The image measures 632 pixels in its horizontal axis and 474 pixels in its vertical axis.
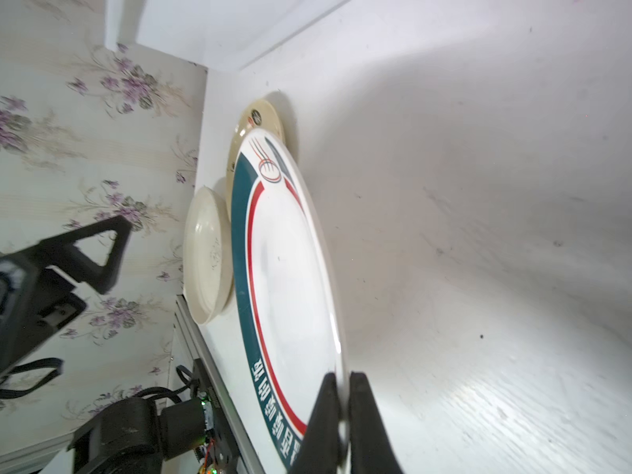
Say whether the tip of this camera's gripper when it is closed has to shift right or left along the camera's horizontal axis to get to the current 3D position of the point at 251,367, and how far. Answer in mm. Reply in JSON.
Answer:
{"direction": "left", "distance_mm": 59}

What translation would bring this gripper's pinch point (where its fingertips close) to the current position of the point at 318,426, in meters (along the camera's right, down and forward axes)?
(-0.008, -0.004, -0.025)

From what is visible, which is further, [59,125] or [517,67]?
[59,125]

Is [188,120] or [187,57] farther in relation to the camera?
[188,120]

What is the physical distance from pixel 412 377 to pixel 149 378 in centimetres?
76.3

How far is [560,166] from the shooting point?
0.350 feet

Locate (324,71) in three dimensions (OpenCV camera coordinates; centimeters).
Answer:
(0.8, -14.0, 24.1)

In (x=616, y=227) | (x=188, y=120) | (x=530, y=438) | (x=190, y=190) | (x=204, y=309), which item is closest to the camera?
(x=616, y=227)

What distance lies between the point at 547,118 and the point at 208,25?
29.6 centimetres

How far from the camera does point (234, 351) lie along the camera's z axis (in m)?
0.387

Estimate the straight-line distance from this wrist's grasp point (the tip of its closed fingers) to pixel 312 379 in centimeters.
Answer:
5.5

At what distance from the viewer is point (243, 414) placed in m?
0.356

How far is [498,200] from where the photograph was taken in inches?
4.94

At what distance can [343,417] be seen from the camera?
0.079 m

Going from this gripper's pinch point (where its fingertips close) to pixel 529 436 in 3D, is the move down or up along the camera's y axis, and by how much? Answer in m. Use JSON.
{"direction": "down", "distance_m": 0.035}

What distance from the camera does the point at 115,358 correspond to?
650mm

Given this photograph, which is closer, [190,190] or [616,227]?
[616,227]

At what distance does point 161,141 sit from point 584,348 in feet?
2.248

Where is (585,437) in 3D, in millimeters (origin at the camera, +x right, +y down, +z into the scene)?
(109, 76, 99)

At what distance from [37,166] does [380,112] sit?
60.8cm

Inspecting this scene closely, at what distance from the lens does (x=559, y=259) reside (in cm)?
10.6

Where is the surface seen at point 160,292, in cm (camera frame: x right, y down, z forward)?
(-36.3, 12.1, 66.3)

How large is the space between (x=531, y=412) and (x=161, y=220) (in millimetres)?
681

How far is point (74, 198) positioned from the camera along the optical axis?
536 mm

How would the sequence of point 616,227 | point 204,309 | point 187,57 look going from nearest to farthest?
point 616,227
point 187,57
point 204,309

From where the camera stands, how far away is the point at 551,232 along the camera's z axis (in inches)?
4.28

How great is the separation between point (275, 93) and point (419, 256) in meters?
0.252
